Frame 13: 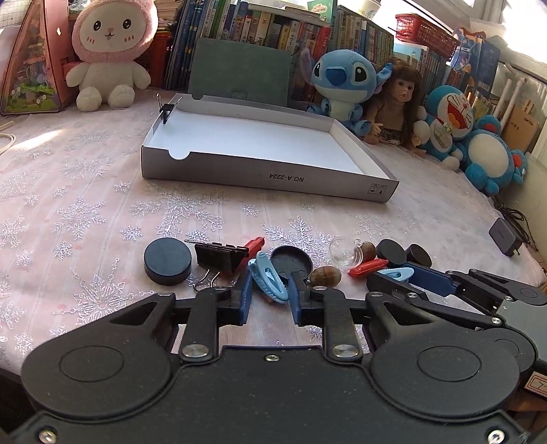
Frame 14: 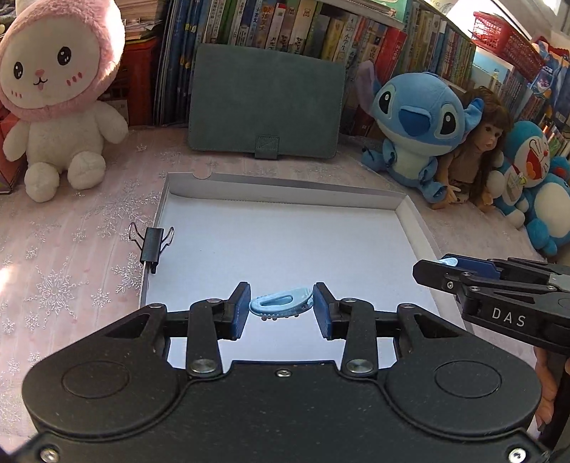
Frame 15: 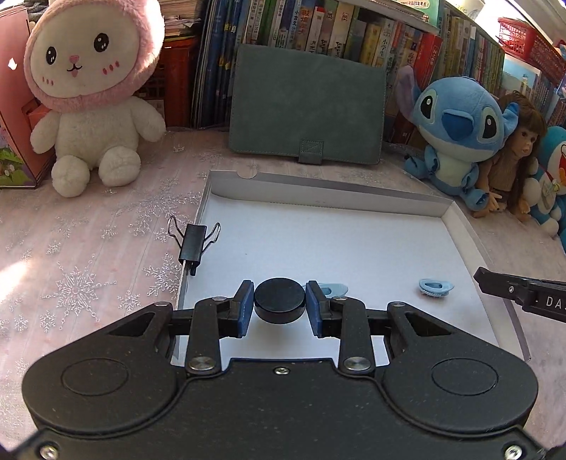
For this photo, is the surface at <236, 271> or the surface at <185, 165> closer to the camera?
the surface at <236, 271>
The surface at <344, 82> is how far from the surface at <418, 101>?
12.1 cm
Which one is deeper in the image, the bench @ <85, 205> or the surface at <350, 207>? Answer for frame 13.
the surface at <350, 207>
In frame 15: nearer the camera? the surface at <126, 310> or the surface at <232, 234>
the surface at <126, 310>
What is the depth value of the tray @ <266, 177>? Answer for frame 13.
25.4 cm
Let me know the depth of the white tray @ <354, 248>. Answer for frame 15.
24.3 cm
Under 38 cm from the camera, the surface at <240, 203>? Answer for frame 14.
yep
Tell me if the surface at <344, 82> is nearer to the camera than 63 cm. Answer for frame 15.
yep
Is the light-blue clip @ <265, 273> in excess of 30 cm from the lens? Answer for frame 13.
nope
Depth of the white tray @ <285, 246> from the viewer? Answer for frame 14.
26.2 cm
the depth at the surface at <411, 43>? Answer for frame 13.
55.7 cm
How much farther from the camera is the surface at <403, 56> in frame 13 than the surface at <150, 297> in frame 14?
36.8 cm
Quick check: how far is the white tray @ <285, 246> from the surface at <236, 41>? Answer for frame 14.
29.4 cm
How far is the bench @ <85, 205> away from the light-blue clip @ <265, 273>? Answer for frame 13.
16.5 cm
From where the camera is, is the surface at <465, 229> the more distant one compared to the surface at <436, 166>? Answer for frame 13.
nope
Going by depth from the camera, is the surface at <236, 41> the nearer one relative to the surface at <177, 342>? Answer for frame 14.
nope
